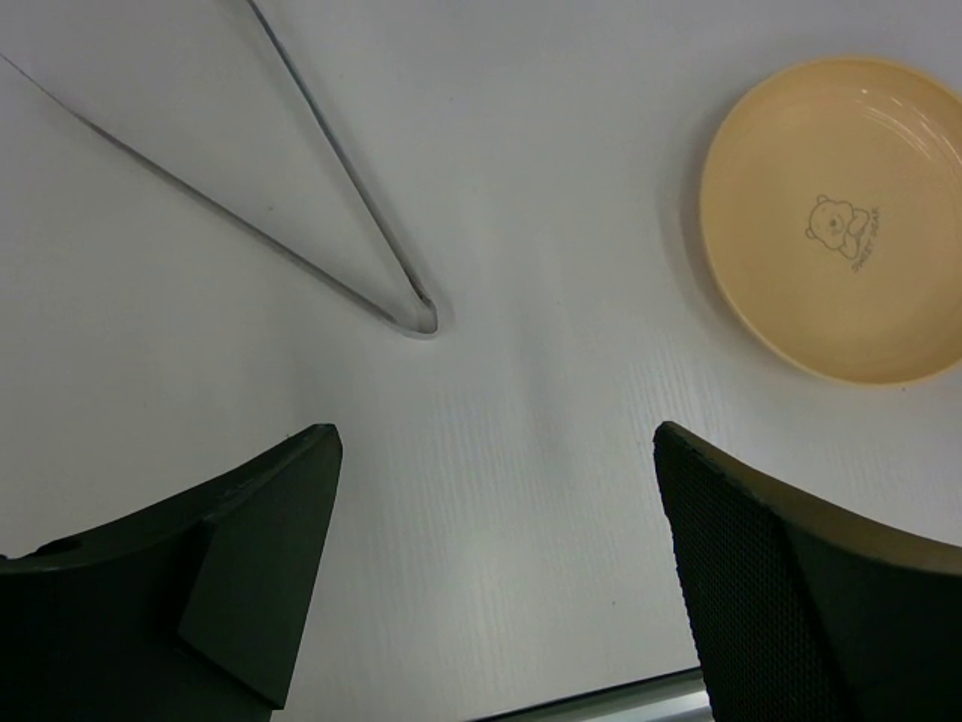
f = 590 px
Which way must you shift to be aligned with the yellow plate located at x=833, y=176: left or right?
right

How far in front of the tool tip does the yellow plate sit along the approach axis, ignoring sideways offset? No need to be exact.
about 241 millimetres

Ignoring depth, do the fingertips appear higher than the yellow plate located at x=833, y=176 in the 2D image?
no

